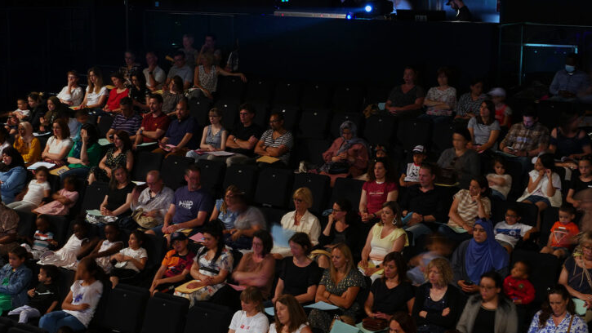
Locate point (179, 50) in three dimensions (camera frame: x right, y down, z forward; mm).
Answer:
(-1702, -1696, 13018)

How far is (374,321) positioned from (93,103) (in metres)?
6.67

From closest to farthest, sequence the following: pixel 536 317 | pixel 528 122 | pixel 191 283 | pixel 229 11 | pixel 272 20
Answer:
pixel 536 317
pixel 191 283
pixel 528 122
pixel 272 20
pixel 229 11

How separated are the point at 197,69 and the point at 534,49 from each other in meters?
4.39

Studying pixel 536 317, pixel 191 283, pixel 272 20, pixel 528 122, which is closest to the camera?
pixel 536 317

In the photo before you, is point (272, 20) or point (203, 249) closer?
point (203, 249)

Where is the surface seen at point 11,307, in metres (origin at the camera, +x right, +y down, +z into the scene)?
(-2.51, 1.24, 7.91)

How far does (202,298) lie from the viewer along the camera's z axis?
7.60m

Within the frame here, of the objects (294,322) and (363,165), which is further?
(363,165)

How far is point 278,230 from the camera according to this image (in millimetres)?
8313

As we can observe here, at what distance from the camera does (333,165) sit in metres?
9.38

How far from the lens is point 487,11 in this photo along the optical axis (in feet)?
44.2

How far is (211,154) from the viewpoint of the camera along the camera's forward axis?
1007cm

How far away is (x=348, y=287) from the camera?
23.3 ft

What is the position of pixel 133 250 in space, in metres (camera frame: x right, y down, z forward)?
(-1.49, 0.77, 8.20)

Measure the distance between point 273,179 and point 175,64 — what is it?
367 cm

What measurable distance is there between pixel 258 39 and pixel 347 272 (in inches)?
236

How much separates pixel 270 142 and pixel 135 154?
1545 millimetres

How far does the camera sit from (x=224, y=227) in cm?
860

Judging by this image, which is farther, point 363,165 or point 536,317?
point 363,165

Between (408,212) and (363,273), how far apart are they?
1.05 meters

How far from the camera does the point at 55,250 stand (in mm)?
8830

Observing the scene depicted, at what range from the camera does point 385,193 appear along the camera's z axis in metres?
8.39
